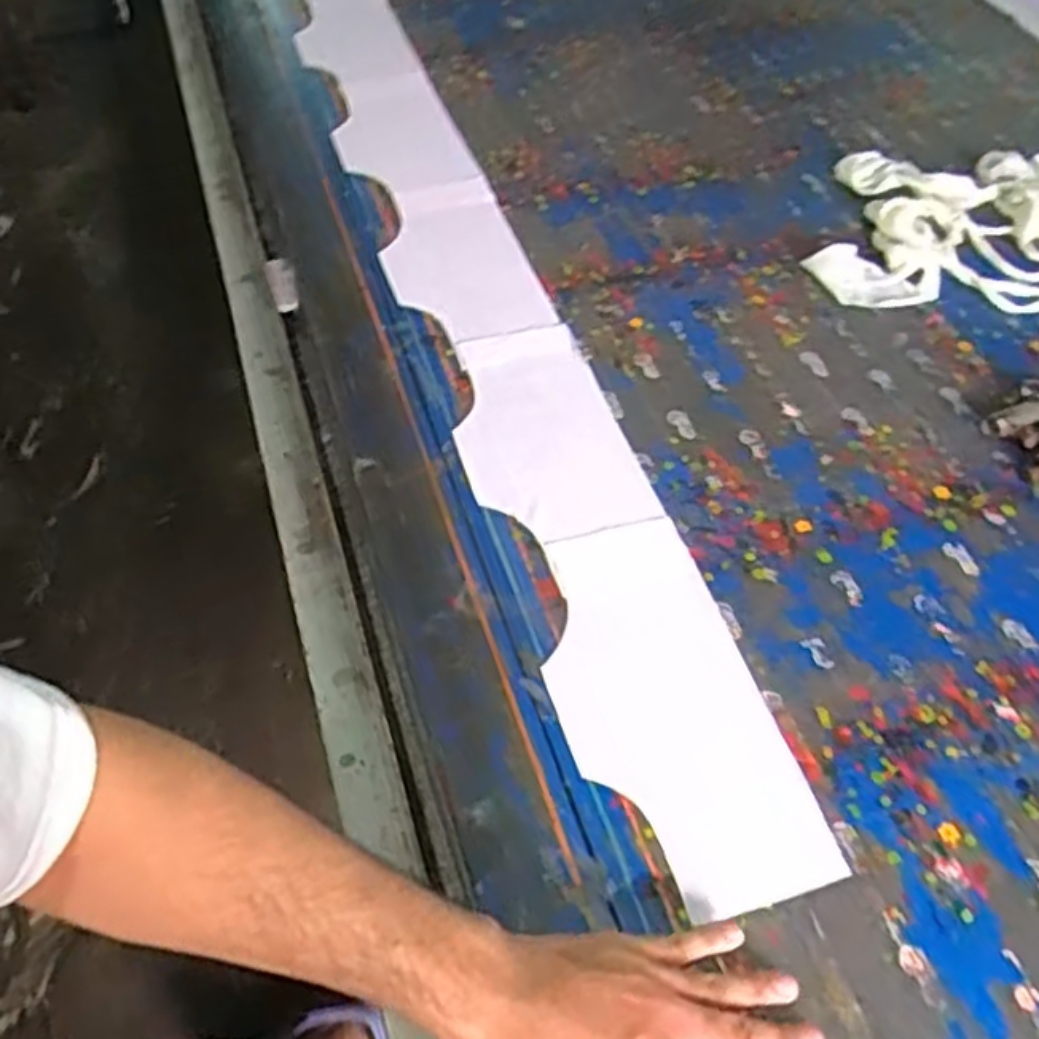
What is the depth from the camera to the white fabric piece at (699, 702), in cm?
64.0
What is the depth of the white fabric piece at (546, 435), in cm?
78.9
